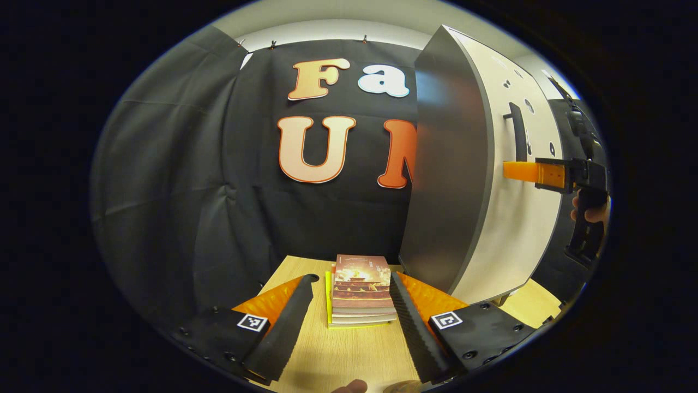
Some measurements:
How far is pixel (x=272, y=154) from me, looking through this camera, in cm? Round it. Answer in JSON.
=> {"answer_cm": 69}
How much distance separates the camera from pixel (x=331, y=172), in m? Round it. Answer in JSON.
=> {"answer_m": 0.69}
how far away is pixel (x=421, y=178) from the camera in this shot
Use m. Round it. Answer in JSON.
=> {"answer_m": 0.48}
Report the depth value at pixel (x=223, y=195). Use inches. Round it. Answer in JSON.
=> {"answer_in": 24}
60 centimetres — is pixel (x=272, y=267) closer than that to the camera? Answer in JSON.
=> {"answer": false}
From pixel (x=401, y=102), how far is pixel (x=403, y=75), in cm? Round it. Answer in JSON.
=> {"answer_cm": 21}
